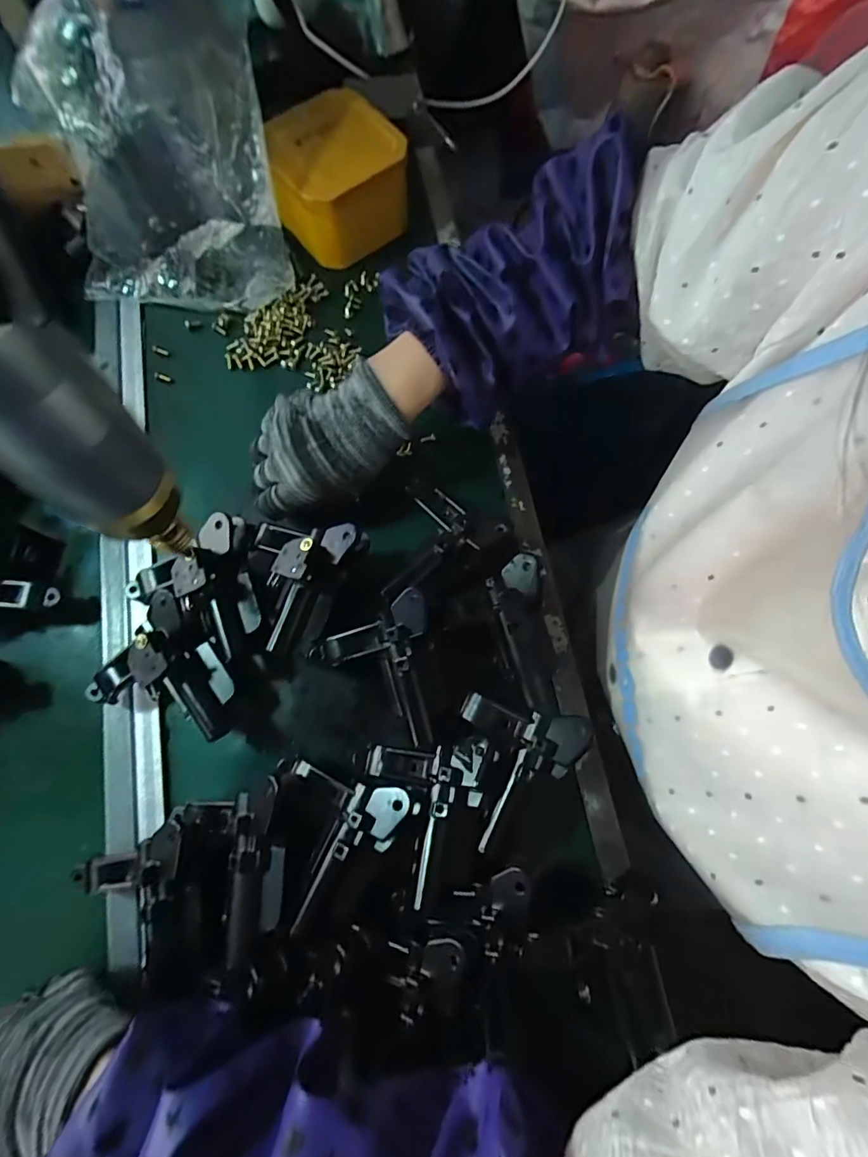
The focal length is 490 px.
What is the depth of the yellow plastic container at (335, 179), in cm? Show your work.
Edge pixels: (335, 89), (335, 270)
Actual span: about 15.4 cm
Apparent span = 270 - 89 = 181 px
Depth = focal length * actual span / apparent span = 490 * 15.4 / 181 = 41.7 cm
